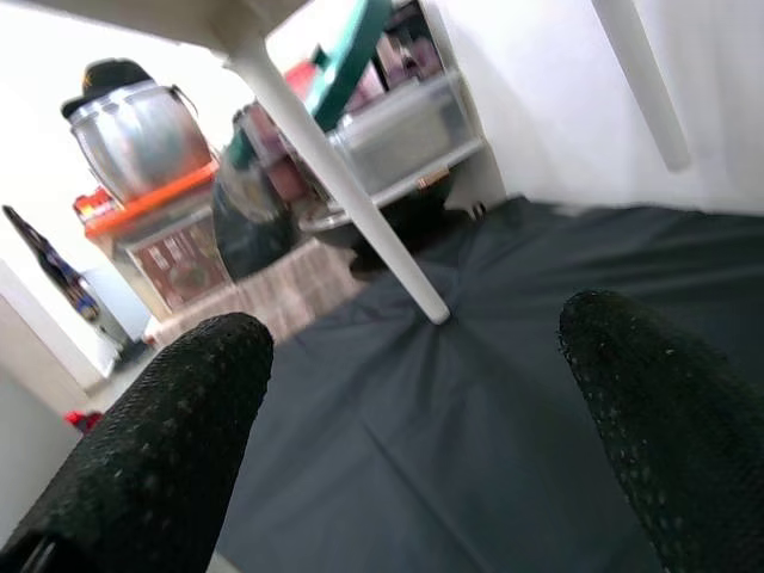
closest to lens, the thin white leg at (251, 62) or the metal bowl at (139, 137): thin white leg
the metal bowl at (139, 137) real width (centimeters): 23.1
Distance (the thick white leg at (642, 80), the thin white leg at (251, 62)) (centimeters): 41.9
